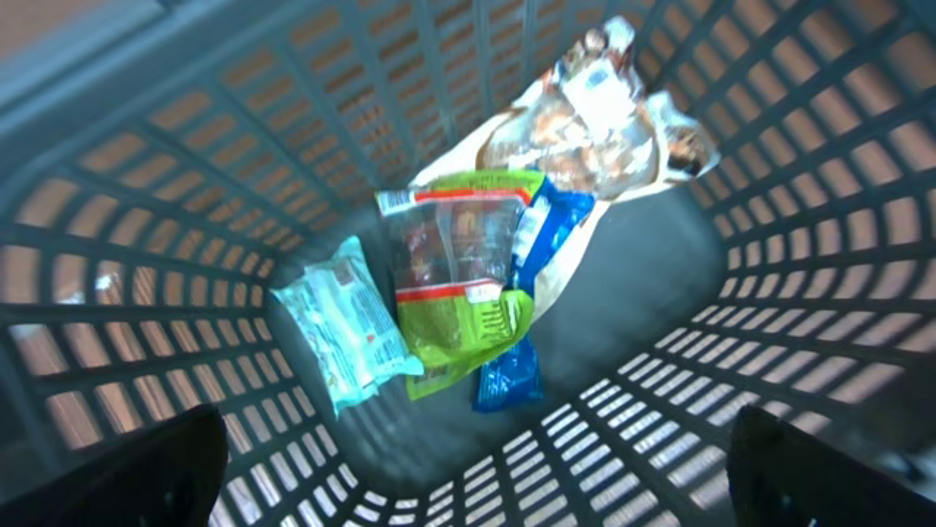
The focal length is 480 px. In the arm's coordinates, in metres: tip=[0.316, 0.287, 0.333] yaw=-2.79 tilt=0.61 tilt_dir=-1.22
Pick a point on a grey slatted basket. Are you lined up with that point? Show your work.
Grey slatted basket: pixel (199, 147)
Going straight down, the gripper lands at: (467, 363)
Gap right in the image: about -0.140 m
Gap up in the image: about 0.115 m
Image right, in the arm's axes = (cos(yaw), sin(yaw)) = (cos(-2.79), sin(-2.79)) = (-0.939, -0.344)
Image up, in the arm's axes = (-sin(yaw), cos(yaw)) = (0.344, -0.939)
Move = gap right * image right + gap up * image up = -0.140 * (-0.939, -0.344) + 0.115 * (0.344, -0.939) = (0.171, -0.060) m
Target = tip + move = (0.316, 0.287) + (0.171, -0.060) = (0.487, 0.227) m
Length of the move = sqrt(0.171^2 + (-0.060)^2) = 0.181 m
Lined up (within 0.02 m)? 0.181 >= 0.02, so no
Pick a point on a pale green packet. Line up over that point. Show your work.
Pale green packet: pixel (332, 300)
Going straight down, the gripper lands at: (467, 363)
Gap right in the image: about -0.108 m
Gap up in the image: about 0.047 m
Image right, in the arm's axes = (cos(yaw), sin(yaw)) = (cos(-2.79), sin(-2.79)) = (-0.939, -0.344)
Image up, in the arm's axes = (-sin(yaw), cos(yaw)) = (0.344, -0.939)
Move = gap right * image right + gap up * image up = -0.108 * (-0.939, -0.344) + 0.047 * (0.344, -0.939) = (0.118, -0.007) m
Target = tip + move = (0.316, 0.287) + (0.118, -0.007) = (0.434, 0.280) m
Length of the move = sqrt(0.118^2 + (-0.007)^2) = 0.118 m
Lined up before the move (within 0.02 m)? 0.118 >= 0.02, so no
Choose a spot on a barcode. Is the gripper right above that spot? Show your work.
Barcode: pixel (395, 199)
Going straight down, the gripper lands at: (467, 363)
Gap right in the image: about -0.061 m
Gap up in the image: about 0.131 m
Image right, in the arm's axes = (cos(yaw), sin(yaw)) = (cos(-2.79), sin(-2.79)) = (-0.939, -0.344)
Image up, in the arm's axes = (-sin(yaw), cos(yaw)) = (0.344, -0.939)
Move = gap right * image right + gap up * image up = -0.061 * (-0.939, -0.344) + 0.131 * (0.344, -0.939) = (0.102, -0.102) m
Target = tip + move = (0.316, 0.287) + (0.102, -0.102) = (0.418, 0.185) m
Length of the move = sqrt(0.102^2 + (-0.102)^2) = 0.144 m
Lined up (within 0.02 m)? 0.144 >= 0.02, so no
